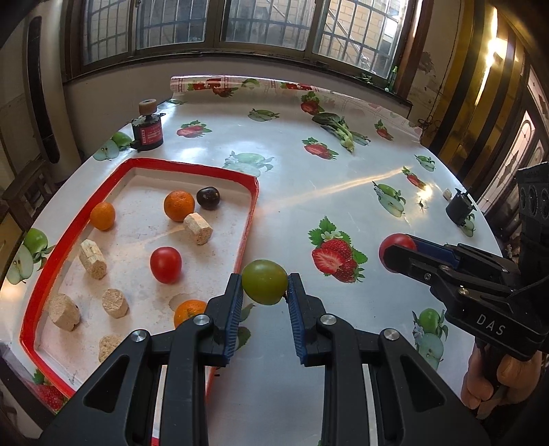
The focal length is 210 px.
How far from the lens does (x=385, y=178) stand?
388 millimetres

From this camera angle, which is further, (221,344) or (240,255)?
(240,255)

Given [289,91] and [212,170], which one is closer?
[212,170]

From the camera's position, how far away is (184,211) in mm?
220

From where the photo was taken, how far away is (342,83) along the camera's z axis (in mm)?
1052

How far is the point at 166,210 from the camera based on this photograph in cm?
21.7

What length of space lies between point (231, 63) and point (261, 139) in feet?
3.445

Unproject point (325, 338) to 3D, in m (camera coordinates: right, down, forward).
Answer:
(0.024, 0.044, 0.072)

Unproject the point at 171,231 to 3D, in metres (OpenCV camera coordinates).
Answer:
(-0.106, 0.007, 0.225)

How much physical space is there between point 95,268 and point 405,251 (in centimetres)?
27.0

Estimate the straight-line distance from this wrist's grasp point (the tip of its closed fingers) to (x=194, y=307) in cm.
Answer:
6.4

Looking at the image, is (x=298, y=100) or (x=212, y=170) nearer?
(x=212, y=170)

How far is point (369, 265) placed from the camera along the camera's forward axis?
0.777ft

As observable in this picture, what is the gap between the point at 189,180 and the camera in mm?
276

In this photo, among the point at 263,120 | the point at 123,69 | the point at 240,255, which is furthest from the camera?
the point at 123,69

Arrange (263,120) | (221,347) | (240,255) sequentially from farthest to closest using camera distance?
(263,120) → (240,255) → (221,347)

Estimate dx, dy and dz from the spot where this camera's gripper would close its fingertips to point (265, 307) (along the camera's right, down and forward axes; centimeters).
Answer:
(0.2, 4.2, 5.8)

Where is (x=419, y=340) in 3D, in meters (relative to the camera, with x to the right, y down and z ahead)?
(0.186, 0.137, 0.172)

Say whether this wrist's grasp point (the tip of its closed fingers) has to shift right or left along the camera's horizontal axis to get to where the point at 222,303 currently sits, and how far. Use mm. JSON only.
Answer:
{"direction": "left", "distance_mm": 19}

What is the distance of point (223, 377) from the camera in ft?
0.458

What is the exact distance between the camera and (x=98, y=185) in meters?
0.258

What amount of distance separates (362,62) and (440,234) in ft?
4.771

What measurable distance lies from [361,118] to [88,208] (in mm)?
742

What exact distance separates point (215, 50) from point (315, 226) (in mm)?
1391

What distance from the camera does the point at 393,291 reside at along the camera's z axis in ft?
0.705

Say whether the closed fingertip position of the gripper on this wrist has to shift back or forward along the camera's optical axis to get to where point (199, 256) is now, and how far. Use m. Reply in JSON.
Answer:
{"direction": "forward", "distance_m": 0.081}

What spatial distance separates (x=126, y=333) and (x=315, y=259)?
0.695ft
